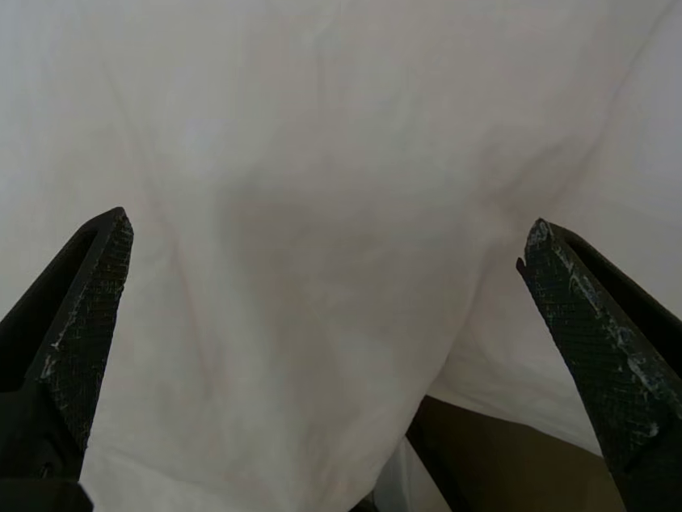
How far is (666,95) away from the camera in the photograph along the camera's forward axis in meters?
0.181

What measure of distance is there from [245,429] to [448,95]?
0.121m

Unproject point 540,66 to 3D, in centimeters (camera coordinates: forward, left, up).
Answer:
(15.7, -5.8, 5.5)

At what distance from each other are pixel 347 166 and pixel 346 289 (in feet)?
0.121

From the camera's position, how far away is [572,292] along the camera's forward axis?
4.22 inches

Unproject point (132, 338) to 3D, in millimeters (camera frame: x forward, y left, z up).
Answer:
(159, 66, -26)

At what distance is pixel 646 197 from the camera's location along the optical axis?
0.595 ft

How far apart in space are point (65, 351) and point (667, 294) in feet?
0.601

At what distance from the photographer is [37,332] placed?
8.5cm

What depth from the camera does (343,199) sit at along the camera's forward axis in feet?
0.505

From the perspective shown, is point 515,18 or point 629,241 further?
point 629,241

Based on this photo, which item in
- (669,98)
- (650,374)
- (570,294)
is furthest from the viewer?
(669,98)

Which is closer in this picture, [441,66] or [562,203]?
[441,66]

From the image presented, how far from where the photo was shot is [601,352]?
9.6 cm

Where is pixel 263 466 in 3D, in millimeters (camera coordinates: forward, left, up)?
(166, 25, -68)

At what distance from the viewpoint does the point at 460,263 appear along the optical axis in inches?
6.34

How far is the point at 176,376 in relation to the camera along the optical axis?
0.161m

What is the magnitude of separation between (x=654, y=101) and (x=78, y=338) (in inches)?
7.43

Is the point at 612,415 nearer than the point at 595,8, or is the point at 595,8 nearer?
the point at 612,415

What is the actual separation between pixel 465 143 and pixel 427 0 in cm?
4.2

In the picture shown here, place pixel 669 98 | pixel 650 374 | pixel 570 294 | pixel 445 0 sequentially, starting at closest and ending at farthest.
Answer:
pixel 650 374 → pixel 570 294 → pixel 445 0 → pixel 669 98

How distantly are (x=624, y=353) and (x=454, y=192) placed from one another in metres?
0.077

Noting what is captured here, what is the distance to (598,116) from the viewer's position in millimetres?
166
